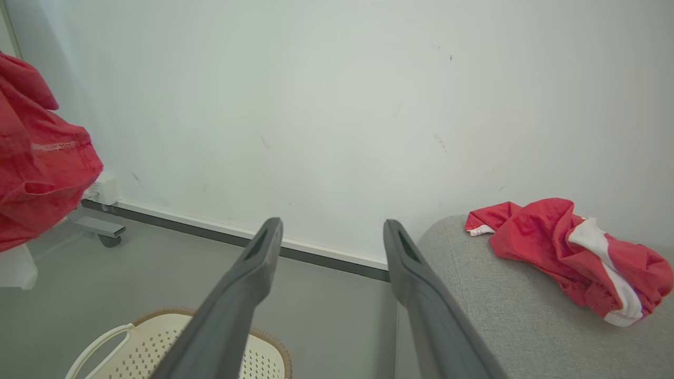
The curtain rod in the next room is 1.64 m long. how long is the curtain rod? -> 1.64 m
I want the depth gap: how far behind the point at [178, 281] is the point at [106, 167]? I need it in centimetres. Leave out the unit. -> 12.8
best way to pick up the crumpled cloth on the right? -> Pinch a raised fold from above and lift slowly so it doesn't drag.
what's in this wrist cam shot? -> Two gripper fingers point into a room with a pale wall, a cream basket on the grey floor, and red fabric on a grey upholstered surface and at the left edge.
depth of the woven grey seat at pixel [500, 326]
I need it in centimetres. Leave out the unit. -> 26.1
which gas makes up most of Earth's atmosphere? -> nitrogen
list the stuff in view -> red cloths, cream basket, grey upholstered surface, caster wheel, wall, gripper fingers
